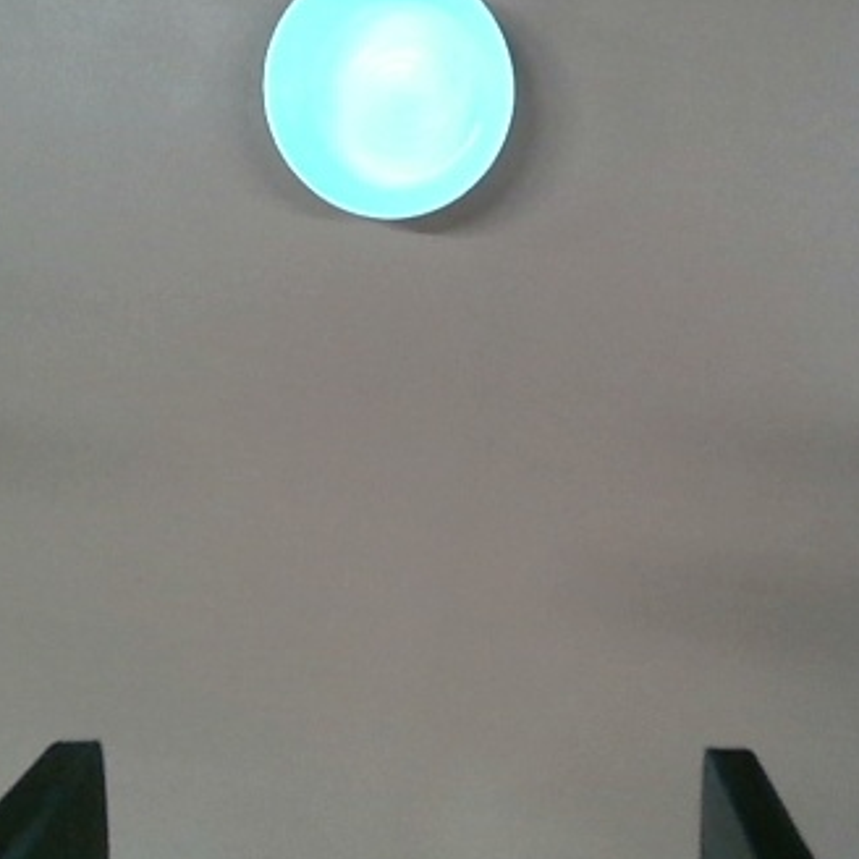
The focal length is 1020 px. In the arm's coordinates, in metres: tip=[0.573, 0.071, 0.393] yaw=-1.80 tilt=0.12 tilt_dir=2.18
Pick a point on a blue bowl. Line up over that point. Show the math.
Blue bowl: pixel (388, 72)
Going straight down, the gripper lands at: (510, 366)
Gap right in the image ≈ -0.060 m
Gap up in the image ≈ 0.152 m
Image right, in the arm's axes = (cos(yaw), sin(yaw)) = (cos(-1.80), sin(-1.80)) = (-0.227, -0.974)
Image up, in the arm's axes = (-sin(yaw), cos(yaw)) = (0.974, -0.227)
Move = gap right × image right + gap up × image up = -0.060 × (-0.227, -0.974) + 0.152 × (0.974, -0.227) = (0.162, 0.024) m
Target = tip + move = (0.573, 0.071) + (0.162, 0.024) = (0.735, 0.095) m
Distance to move = √(0.162² + 0.024²) = 0.164 m
Lined up before the move (within 0.02 m)? 0.164 ≥ 0.02, so no
